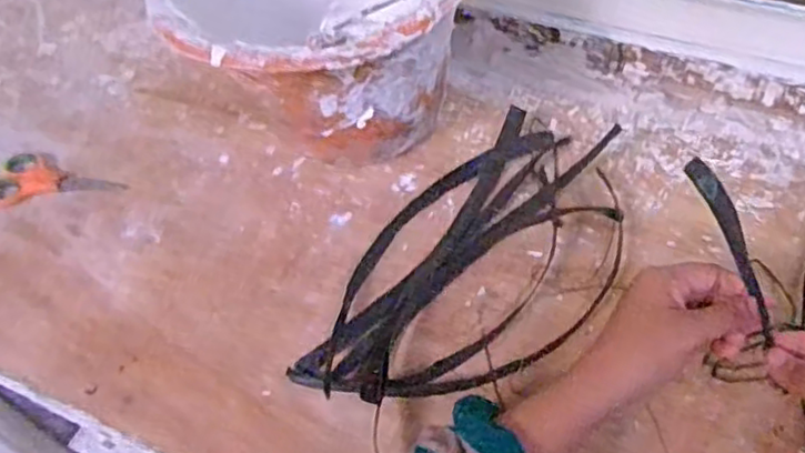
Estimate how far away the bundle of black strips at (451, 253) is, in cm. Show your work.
Endpoints: (344, 392), (616, 123)
Real size ≈ 29.7 cm
Size in pixels = sqrt((616 - 344)^2 + (392 - 123)^2) = 383 px
Focal length ≈ 720 px
Distance from the camera = focal length * real size / size in pixels = 720 * 29.7 / 383 = 55.8 cm
